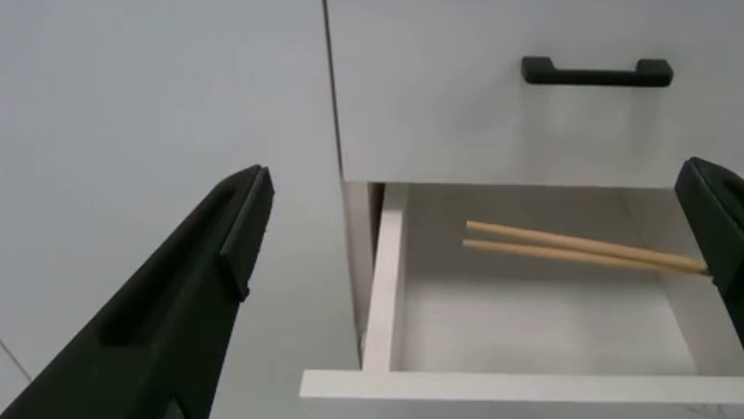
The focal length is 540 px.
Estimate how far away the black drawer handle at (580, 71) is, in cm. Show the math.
Real size ≈ 10.2 cm
Edges: (521, 70), (671, 74)
Size in pixels = sqrt((671 - 521)^2 + (74 - 70)^2) = 150 px
Depth = focal length * real size / size in pixels = 540 * 10.2 / 150 = 36.7 cm
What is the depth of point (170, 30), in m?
0.36
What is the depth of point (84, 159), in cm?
42.0
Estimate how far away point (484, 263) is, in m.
0.60
